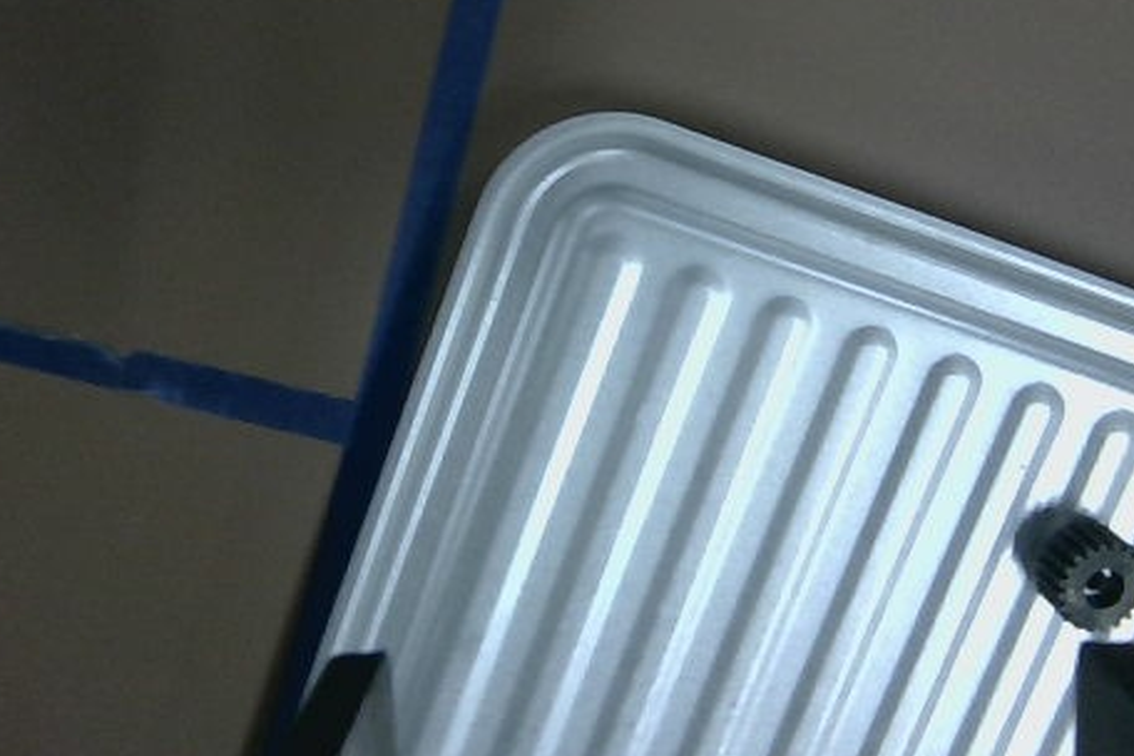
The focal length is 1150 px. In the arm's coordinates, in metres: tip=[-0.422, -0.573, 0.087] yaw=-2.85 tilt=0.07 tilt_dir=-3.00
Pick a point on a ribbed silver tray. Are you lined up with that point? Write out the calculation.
Ribbed silver tray: at (695, 595)
Spot straight below the gripper: (670, 490)
Offset right in the image ~ 0.005 m
Offset up in the image ~ -0.025 m
Image right, in the arm's axes = (cos(yaw), sin(yaw)) = (cos(-2.85), sin(-2.85)) = (-0.958, -0.287)
Image up, in the arm's axes = (-sin(yaw), cos(yaw)) = (0.287, -0.958)
Move = offset right * image right + offset up * image up = 0.005 * (-0.958, -0.287) + (-0.025) * (0.287, -0.958) = (-0.012, 0.023) m
Target = tip + move = (-0.422, -0.573) + (-0.012, 0.023) = (-0.434, -0.550) m
Distance to move = sqrt((-0.012)**2 + 0.023**2) = 0.026 m
Lined up (within 0.02 m)? 0.026 >= 0.02, so no
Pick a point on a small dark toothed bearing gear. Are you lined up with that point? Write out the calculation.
Small dark toothed bearing gear: at (1080, 565)
Spot straight below the gripper: (670, 490)
Offset right in the image ~ 0.086 m
Offset up in the image ~ -0.016 m
Image right, in the arm's axes = (cos(yaw), sin(yaw)) = (cos(-2.85), sin(-2.85)) = (-0.958, -0.287)
Image up, in the arm's axes = (-sin(yaw), cos(yaw)) = (0.287, -0.958)
Move = offset right * image right + offset up * image up = 0.086 * (-0.958, -0.287) + (-0.016) * (0.287, -0.958) = (-0.087, -0.009) m
Target = tip + move = (-0.422, -0.573) + (-0.087, -0.009) = (-0.509, -0.582) m
Distance to move = sqrt((-0.087)**2 + (-0.009)**2) = 0.087 m
Lined up (within 0.02 m)? 0.087 >= 0.02, so no
